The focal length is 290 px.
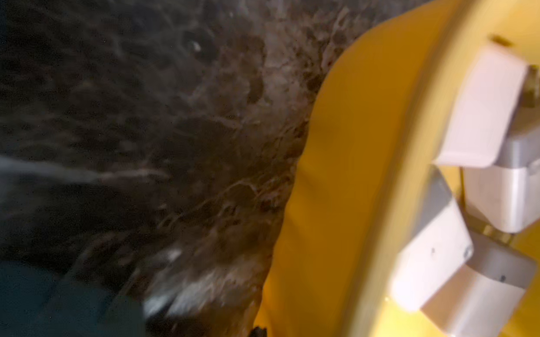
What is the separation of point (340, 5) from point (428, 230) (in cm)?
7.7

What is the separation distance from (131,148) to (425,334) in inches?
6.65

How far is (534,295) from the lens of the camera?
0.423 ft

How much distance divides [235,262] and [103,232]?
0.045 m

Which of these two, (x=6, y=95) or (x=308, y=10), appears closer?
(x=6, y=95)

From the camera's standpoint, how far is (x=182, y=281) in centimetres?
10.5

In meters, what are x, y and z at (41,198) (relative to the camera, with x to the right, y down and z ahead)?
(-0.059, 0.008, 0.081)

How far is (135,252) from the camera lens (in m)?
0.095

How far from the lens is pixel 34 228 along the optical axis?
82 millimetres

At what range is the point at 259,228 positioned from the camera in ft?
0.369

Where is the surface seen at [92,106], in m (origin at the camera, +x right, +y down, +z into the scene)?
(-0.046, -0.015, 0.080)

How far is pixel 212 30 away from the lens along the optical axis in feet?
0.286

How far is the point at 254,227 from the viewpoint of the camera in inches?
4.38

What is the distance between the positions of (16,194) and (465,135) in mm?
120

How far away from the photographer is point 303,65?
0.102m

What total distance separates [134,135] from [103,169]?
12 millimetres

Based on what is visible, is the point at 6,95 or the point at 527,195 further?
the point at 527,195

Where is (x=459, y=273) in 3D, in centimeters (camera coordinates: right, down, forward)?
(7.9, 4.1, 11.5)

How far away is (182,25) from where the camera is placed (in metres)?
0.084

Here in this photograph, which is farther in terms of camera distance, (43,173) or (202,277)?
(202,277)

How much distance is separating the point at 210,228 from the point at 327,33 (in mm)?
76
